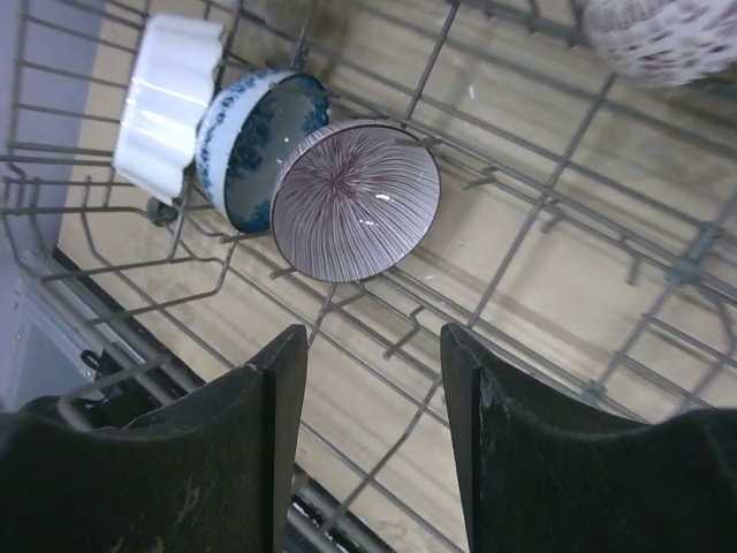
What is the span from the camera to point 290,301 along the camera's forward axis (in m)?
0.429

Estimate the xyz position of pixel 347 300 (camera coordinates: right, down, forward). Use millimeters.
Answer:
(-25, 15, 397)

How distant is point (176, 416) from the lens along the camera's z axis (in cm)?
7.5

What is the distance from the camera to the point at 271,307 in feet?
1.447

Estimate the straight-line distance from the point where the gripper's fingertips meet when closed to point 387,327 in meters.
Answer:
0.237

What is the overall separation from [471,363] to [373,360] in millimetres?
297

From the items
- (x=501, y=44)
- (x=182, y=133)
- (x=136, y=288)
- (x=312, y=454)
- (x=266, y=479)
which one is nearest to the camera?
(x=266, y=479)

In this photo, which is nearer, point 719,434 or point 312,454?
point 719,434

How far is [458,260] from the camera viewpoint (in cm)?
34.9

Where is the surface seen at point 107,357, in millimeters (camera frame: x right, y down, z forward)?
(-328, 92, 547)

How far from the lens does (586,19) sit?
0.199 m

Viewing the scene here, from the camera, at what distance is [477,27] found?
1.042 ft

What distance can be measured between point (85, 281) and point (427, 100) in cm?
49.5

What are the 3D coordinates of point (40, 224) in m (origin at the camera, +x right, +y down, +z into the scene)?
(-0.447, -0.078, 0.595)

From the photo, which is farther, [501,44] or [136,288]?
[136,288]

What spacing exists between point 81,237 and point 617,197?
594 millimetres

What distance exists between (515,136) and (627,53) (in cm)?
12.4

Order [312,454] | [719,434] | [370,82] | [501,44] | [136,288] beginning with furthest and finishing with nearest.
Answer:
[136,288] > [312,454] > [370,82] > [501,44] > [719,434]

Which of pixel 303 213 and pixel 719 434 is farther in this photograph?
pixel 303 213

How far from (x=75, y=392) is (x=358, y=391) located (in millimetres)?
300

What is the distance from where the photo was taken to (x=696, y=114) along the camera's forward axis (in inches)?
10.59

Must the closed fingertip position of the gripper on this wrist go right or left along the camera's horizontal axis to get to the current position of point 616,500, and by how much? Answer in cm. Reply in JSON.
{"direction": "right", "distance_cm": 2.6}

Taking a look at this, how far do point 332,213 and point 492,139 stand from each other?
0.416 ft

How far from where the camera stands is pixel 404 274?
1.215ft

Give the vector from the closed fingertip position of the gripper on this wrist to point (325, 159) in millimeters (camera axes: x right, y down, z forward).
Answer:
(-32, -97, 148)

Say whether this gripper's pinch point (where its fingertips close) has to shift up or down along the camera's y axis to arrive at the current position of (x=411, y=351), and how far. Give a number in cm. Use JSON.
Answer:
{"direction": "down", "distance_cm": 4.2}

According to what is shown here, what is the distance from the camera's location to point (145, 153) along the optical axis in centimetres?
29.9
